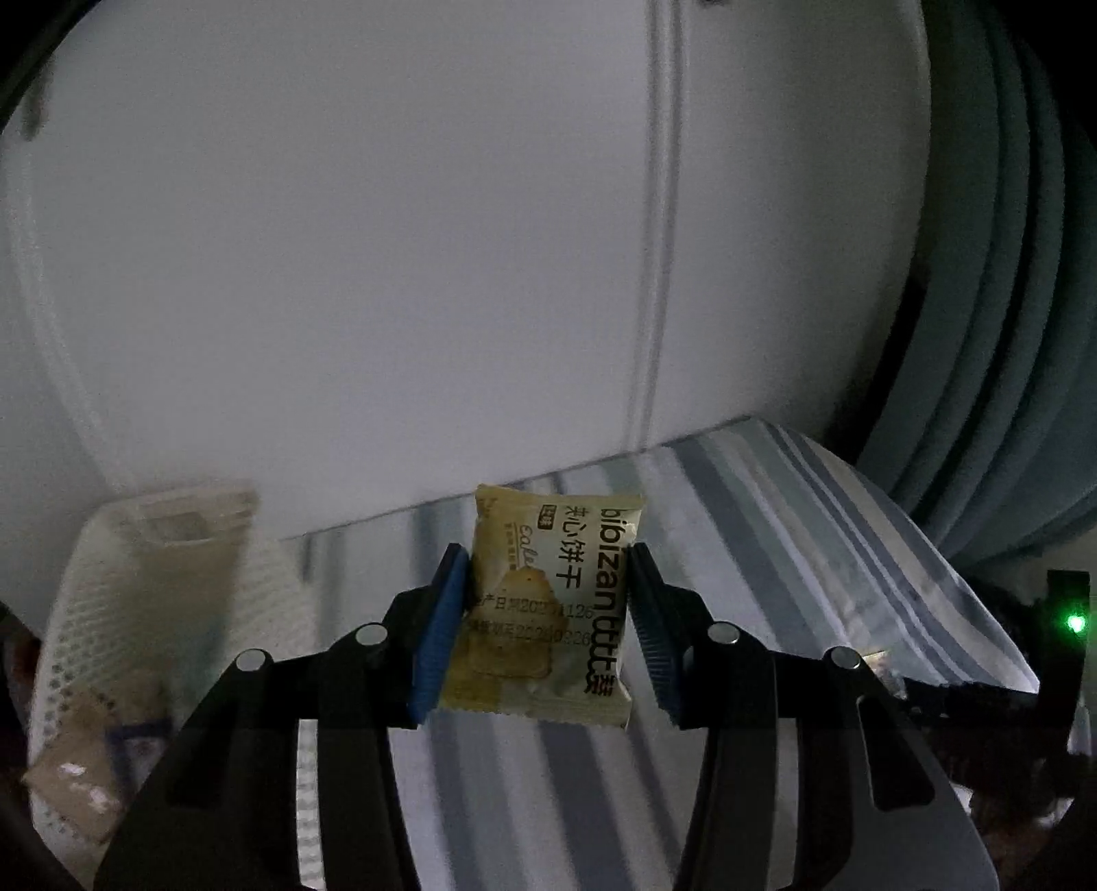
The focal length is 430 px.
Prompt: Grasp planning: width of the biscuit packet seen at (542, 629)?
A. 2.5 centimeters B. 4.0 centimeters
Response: B

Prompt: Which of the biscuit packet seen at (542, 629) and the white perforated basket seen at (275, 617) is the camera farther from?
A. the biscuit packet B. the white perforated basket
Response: B

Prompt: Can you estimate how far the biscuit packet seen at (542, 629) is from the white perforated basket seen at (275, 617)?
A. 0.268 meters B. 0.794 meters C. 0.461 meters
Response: A

